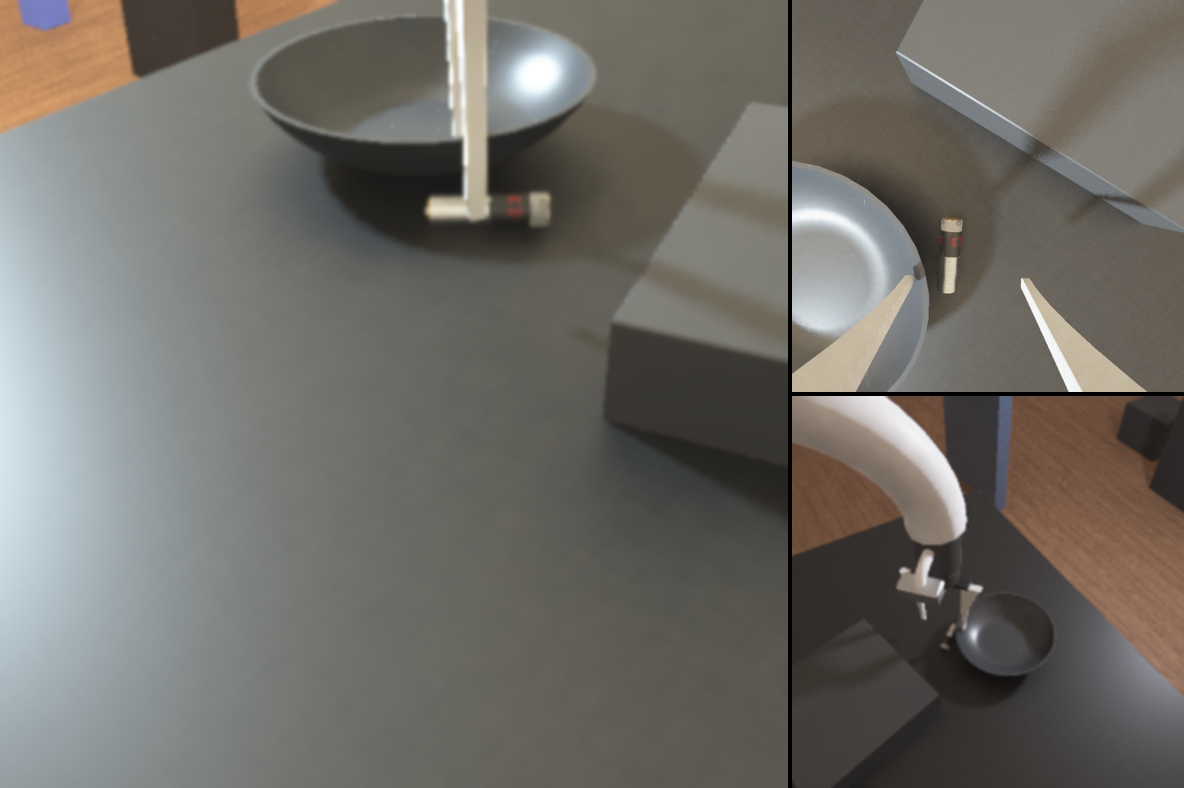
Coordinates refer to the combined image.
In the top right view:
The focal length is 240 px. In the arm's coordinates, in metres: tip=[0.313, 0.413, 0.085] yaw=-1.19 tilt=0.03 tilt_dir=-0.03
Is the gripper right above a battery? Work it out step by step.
Battery: pixel (949, 254)
Spot straight below the gripper: (967, 265)
Error right in the image ≈ -0.012 m
Error up in the image ≈ 0.011 m
Image right, in the arm's axes = (cos(yaw), sin(yaw)) = (cos(-1.19), sin(-1.19)) = (0.372, -0.928)
Image up, in the arm's axes = (-sin(yaw), cos(yaw)) = (0.928, 0.372)
Move = error right × image right + error up × image up = -0.012 × (0.372, -0.928) + 0.011 × (0.928, 0.372) = (0.006, 0.015) m
New position = tip + move = (0.313, 0.413) + (0.006, 0.015) = (0.319, 0.428) m
Distance to move = √(0.006² + 0.015²) = 0.016 m
Lined up (within 0.02 m)? 0.016 < 0.02, so yes
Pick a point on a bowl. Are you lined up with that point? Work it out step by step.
Bowl: pixel (795, 281)
Spot straight below the gripper: (967, 265)
Error right in the image ≈ -0.120 m
Error up in the image ≈ -0.012 m
Image right, in the arm's axes = (cos(yaw), sin(yaw)) = (cos(-1.19), sin(-1.19)) = (0.372, -0.928)
Image up, in the arm's axes = (-sin(yaw), cos(yaw)) = (0.928, 0.372)
Move = error right × image right + error up × image up = -0.120 × (0.372, -0.928) + (-0.012) × (0.928, 0.372) = (-0.056, 0.107) m
New position = tip + move = (0.313, 0.413) + (-0.056, 0.107) = (0.257, 0.520) m
Distance to move = √((-0.056)² + 0.107²) = 0.121 m
Lined up (within 0.02 m)? 0.121 ≥ 0.02, so no
